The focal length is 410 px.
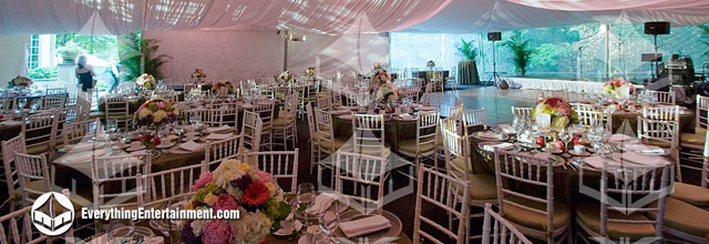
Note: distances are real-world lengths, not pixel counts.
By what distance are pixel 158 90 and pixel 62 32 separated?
2147mm

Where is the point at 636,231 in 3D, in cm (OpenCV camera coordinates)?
(178, 69, 256)

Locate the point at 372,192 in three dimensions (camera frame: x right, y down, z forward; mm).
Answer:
(206, 791, 4566)

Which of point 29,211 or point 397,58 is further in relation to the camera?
point 397,58

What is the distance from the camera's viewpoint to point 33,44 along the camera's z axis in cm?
1181

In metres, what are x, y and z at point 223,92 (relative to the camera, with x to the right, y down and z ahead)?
(-2.27, -0.51, 7.02)

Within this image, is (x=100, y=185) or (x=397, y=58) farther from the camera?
(x=397, y=58)

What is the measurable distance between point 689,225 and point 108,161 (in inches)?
162

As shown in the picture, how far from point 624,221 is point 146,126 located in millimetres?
4099

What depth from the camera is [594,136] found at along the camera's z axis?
3369 millimetres

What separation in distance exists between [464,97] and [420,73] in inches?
119

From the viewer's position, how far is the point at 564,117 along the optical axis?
11.5 feet

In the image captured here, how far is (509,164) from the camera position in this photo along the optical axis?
3203 millimetres

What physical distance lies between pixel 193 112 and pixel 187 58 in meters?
6.38

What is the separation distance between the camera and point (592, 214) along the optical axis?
2.79 meters

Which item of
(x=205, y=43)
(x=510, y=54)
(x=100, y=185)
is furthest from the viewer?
(x=510, y=54)

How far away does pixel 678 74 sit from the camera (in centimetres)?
1071

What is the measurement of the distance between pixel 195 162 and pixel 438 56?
16008 mm

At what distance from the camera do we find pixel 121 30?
19.4 ft

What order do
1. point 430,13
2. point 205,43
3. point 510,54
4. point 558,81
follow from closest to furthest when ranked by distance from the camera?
point 430,13 < point 205,43 < point 558,81 < point 510,54

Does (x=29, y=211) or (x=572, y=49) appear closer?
(x=29, y=211)

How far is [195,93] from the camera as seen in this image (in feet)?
24.0

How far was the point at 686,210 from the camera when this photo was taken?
279 centimetres
